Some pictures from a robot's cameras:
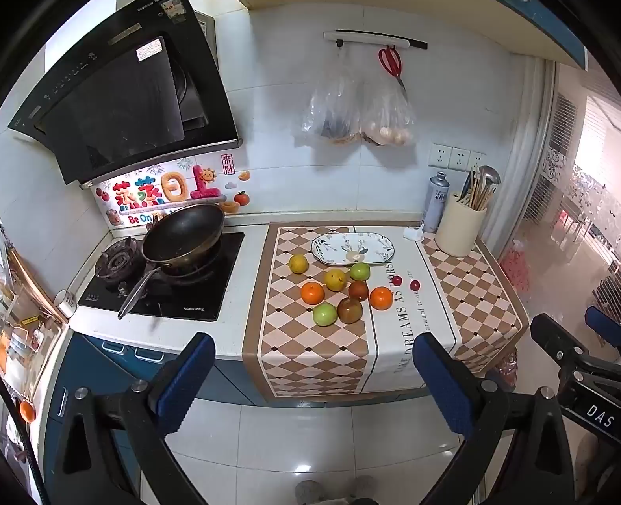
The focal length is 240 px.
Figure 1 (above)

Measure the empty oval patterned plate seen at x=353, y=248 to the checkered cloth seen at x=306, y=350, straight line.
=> 396 mm
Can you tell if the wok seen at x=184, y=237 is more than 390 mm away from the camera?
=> yes
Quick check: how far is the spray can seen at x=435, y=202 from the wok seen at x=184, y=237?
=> 932 mm
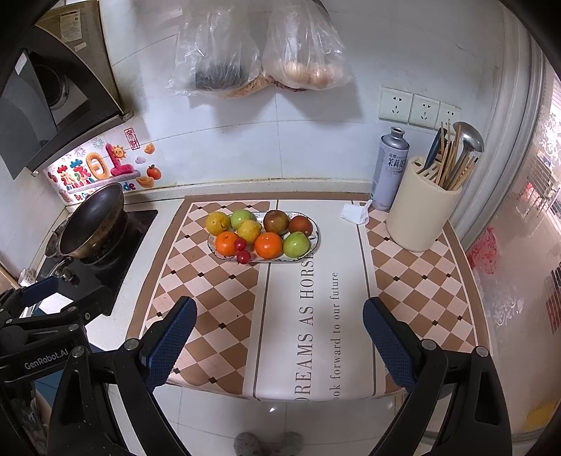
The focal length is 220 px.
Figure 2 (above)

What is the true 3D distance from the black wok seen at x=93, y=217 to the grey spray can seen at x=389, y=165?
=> 969 mm
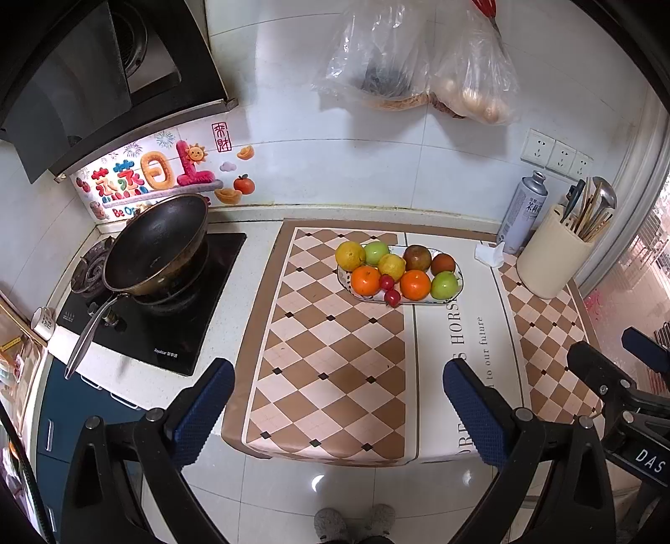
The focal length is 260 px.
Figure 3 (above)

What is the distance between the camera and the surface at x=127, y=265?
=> 483 mm
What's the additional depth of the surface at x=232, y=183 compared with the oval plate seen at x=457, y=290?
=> 130 mm
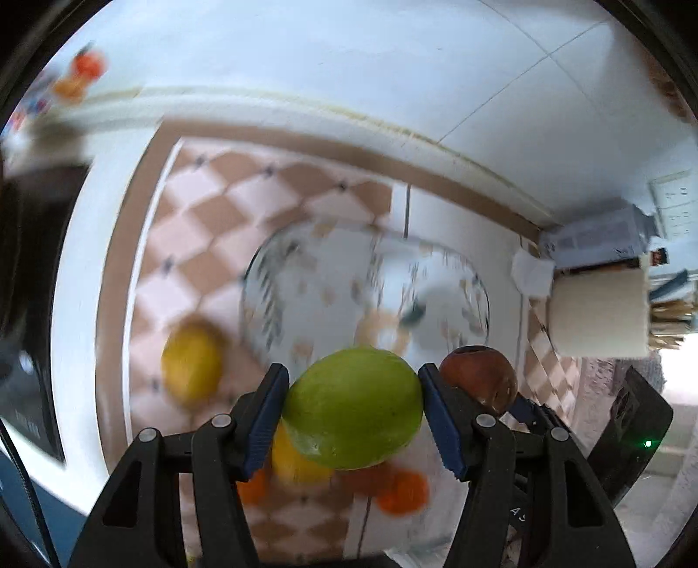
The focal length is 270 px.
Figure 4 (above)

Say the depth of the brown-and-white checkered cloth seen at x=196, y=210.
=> 232 mm
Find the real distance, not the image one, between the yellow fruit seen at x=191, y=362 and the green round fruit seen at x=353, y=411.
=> 153 mm
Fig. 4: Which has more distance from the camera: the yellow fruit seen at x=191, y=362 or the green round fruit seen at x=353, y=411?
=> the yellow fruit
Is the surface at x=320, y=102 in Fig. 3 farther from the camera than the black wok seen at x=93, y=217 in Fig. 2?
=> no
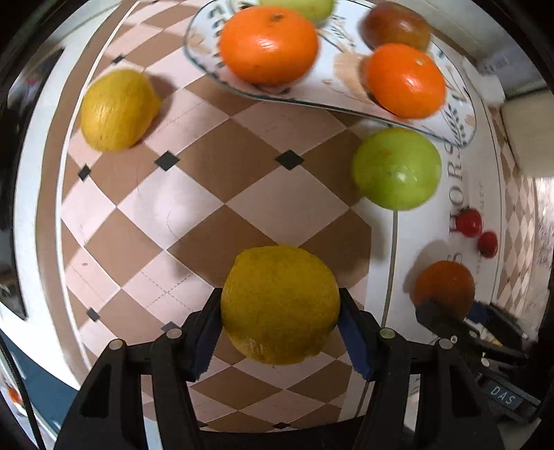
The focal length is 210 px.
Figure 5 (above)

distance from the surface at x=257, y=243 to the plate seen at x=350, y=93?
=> 125 mm
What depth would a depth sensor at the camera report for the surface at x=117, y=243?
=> 117 mm
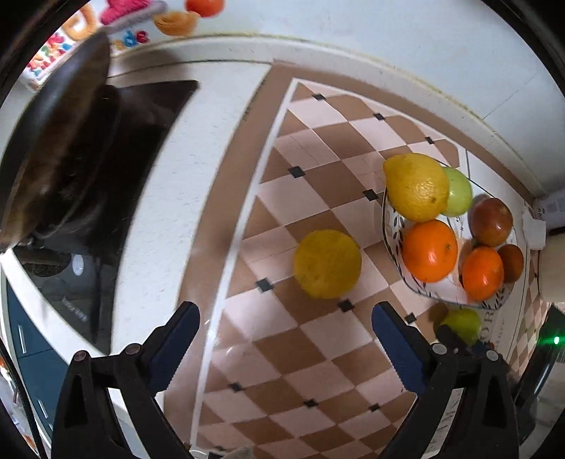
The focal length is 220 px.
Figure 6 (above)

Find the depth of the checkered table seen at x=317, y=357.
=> 183 mm
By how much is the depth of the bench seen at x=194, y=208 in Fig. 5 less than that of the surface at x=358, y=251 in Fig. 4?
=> 149 mm
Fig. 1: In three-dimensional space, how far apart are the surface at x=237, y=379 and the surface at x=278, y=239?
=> 514 mm
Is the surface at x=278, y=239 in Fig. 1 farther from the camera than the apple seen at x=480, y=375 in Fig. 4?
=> yes
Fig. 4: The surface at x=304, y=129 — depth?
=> 266 mm
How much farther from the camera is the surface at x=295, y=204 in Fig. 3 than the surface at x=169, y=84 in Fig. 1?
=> 264 mm
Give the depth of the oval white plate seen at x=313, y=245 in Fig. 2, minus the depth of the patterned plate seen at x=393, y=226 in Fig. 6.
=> 317 mm
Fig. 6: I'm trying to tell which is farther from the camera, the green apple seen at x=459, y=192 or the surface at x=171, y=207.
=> the surface at x=171, y=207
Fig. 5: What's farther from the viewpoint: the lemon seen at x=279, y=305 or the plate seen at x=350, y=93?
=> the plate
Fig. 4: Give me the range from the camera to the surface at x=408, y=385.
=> 104 mm
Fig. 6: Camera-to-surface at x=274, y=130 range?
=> 214 mm
